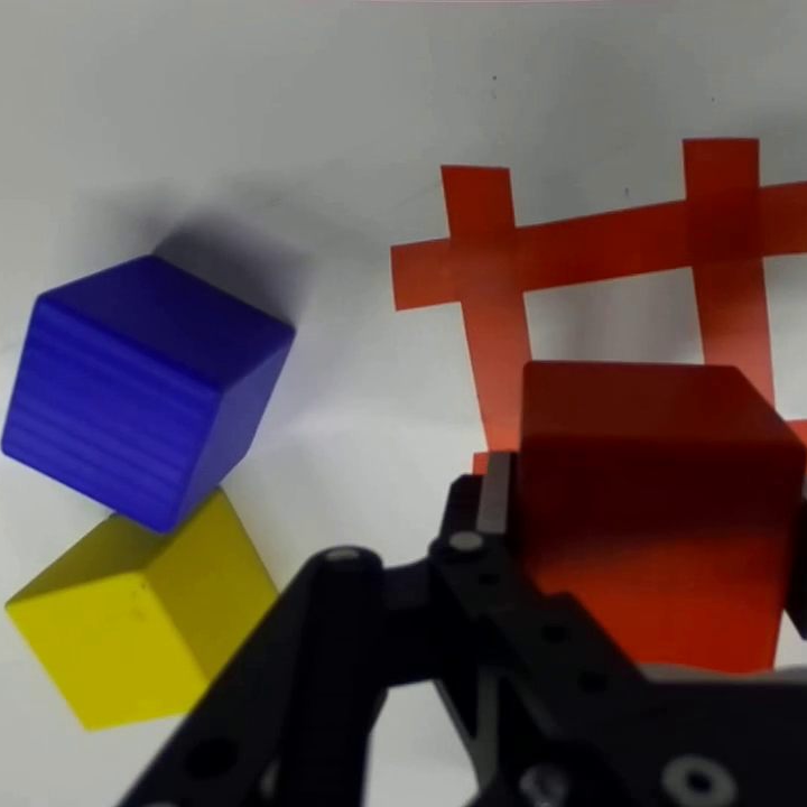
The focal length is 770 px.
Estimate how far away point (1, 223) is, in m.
0.233
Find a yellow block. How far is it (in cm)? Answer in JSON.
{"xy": [142, 617], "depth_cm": 21.7}
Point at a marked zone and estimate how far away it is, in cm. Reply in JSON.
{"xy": [608, 240], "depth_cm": 20.8}
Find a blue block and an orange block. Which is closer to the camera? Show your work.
Blue block: pixel (139, 392), depth: about 19.0 cm
Orange block: pixel (654, 595), depth: about 14.3 cm
Depths: 14.3 < 19.0
Answer: orange block
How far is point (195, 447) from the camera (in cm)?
19.3
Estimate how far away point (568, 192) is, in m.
0.204
